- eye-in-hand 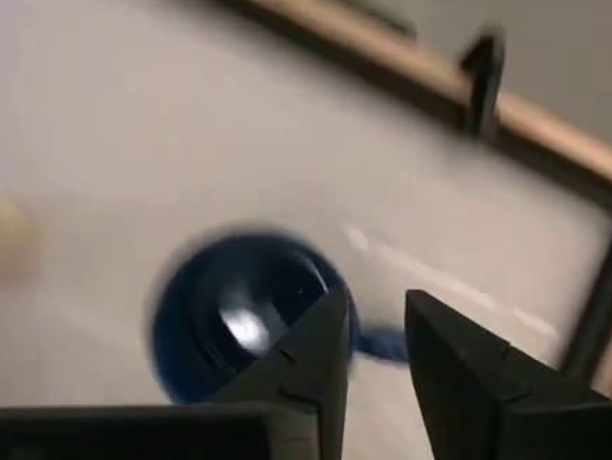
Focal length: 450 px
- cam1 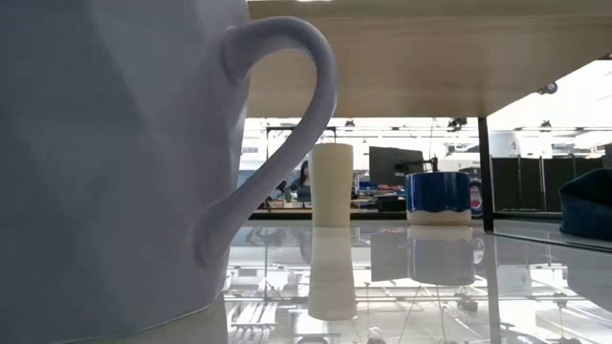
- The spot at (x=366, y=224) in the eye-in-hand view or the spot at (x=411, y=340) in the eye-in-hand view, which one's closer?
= spot at (x=411, y=340) in the eye-in-hand view
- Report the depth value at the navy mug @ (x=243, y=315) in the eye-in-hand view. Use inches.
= 10
